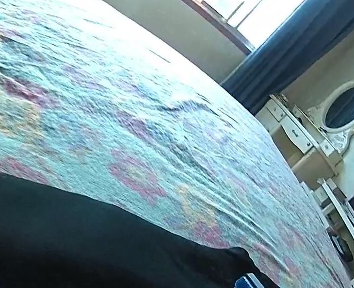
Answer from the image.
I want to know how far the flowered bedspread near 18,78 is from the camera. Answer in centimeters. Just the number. 31.4
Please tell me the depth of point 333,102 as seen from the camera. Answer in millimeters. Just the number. 3203
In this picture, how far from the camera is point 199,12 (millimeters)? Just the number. 3207
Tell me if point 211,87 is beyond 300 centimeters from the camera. no
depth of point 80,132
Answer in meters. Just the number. 0.315
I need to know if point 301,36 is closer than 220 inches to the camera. yes
